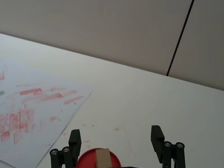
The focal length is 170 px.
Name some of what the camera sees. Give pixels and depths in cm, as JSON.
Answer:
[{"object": "stamp", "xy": [104, 158], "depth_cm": 20.0}]

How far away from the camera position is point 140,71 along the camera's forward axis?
47.7 centimetres

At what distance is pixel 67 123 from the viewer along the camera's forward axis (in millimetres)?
311

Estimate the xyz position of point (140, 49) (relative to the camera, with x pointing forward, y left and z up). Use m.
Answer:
(0.469, -0.078, 0.095)

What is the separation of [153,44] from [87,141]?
306 millimetres

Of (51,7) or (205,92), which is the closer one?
(205,92)

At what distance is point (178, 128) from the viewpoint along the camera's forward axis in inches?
13.03

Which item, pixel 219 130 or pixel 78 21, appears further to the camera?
pixel 78 21

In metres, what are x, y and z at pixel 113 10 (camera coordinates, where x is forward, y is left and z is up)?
(0.435, -0.003, 0.189)

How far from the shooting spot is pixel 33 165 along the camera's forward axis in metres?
0.25

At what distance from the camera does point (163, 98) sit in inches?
15.58

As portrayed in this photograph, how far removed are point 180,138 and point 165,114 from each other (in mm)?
60

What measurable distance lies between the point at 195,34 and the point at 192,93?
147 millimetres

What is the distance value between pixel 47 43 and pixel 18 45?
8.3cm

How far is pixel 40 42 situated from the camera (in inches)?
21.27

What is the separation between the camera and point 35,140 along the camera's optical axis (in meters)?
0.28

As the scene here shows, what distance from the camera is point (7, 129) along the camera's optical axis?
0.29m
